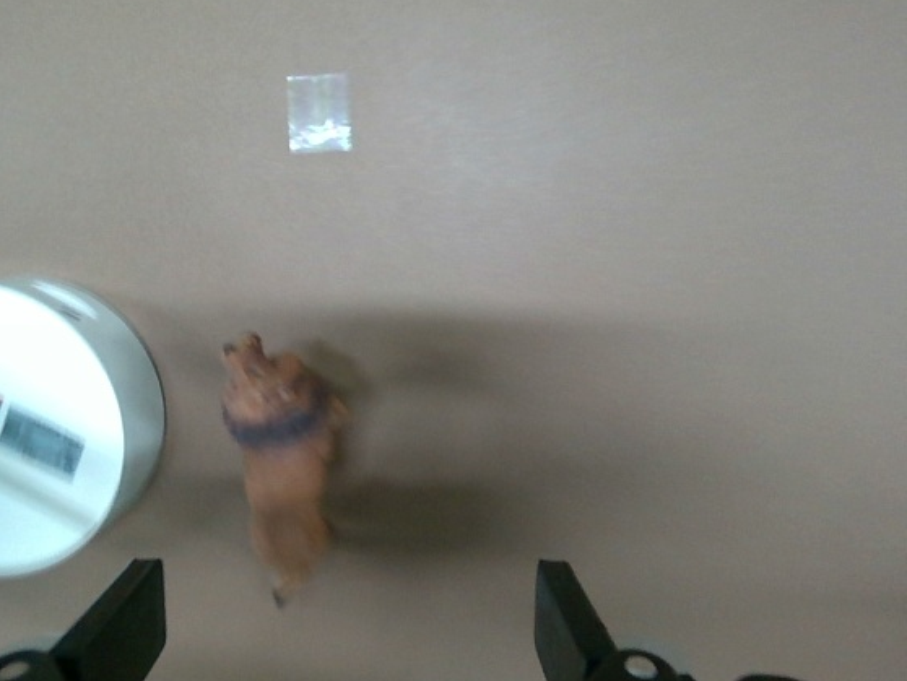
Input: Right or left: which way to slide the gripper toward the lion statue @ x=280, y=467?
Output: left
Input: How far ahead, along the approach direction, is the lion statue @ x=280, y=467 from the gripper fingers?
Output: 0.061m
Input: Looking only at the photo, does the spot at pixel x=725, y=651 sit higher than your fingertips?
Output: no
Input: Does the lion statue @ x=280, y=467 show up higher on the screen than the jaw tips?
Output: yes
